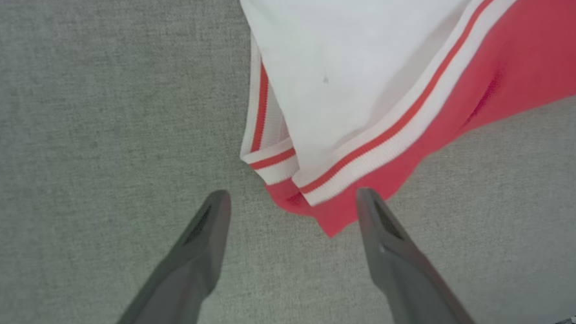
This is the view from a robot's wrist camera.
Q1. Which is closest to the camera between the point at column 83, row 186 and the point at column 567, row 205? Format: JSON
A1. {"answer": "point at column 83, row 186"}

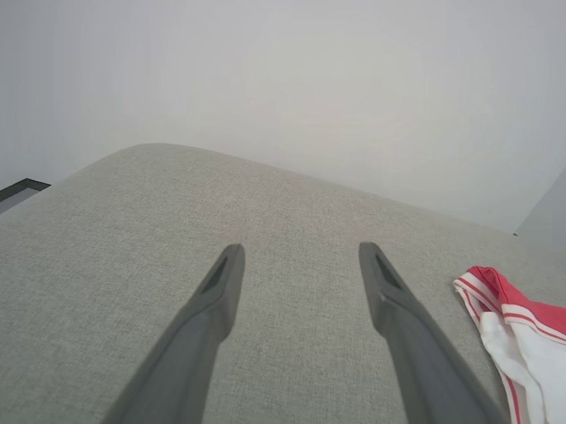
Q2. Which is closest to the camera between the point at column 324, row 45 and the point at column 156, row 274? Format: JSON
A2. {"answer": "point at column 156, row 274"}

